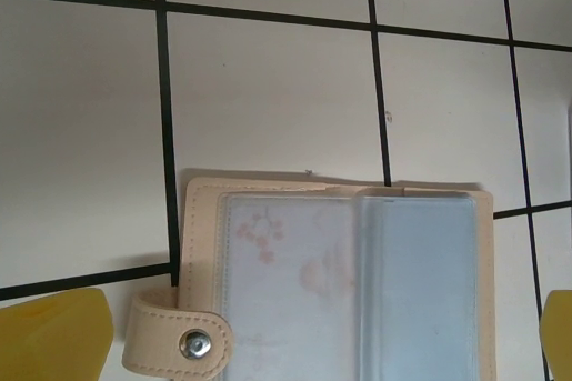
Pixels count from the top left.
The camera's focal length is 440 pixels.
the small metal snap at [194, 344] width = 1.1 centimeters
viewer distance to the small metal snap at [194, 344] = 15.1 centimeters
